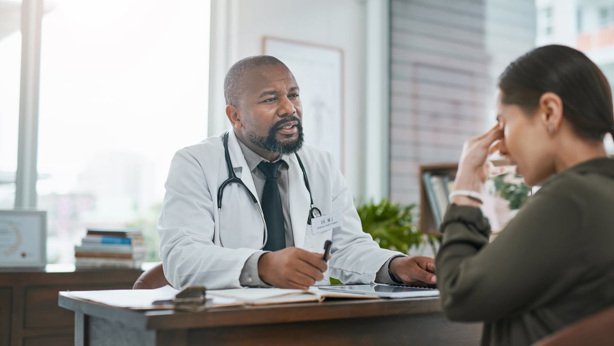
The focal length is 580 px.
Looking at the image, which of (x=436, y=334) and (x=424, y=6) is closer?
(x=436, y=334)

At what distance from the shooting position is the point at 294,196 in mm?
2131

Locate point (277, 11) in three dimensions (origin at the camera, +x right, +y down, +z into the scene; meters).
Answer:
(-0.21, -1.16, 4.18)

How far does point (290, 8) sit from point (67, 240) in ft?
7.26

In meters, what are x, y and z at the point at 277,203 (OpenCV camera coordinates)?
(-0.11, 0.11, 2.10)

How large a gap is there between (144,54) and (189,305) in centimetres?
312

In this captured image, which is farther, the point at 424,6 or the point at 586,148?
the point at 424,6

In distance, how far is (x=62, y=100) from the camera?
3670 mm

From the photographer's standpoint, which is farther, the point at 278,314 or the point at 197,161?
the point at 197,161

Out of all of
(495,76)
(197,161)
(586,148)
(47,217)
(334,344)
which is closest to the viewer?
(586,148)

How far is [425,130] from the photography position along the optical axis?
4570 millimetres

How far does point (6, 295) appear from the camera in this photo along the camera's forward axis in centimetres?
286

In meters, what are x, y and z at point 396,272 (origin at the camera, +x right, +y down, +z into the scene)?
(0.28, 0.31, 1.79)

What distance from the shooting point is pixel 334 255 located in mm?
2129

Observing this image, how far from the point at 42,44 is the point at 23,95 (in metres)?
0.36

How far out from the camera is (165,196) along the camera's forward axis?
197 centimetres

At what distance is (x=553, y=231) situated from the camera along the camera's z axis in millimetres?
932

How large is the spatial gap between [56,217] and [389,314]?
114 inches

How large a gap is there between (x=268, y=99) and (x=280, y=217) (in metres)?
0.46

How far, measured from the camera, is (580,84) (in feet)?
3.42

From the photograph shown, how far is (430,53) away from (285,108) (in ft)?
8.88

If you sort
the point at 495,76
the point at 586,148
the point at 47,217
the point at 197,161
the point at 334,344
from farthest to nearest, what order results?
the point at 495,76 > the point at 47,217 > the point at 197,161 > the point at 334,344 > the point at 586,148

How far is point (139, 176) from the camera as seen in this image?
12.7 feet
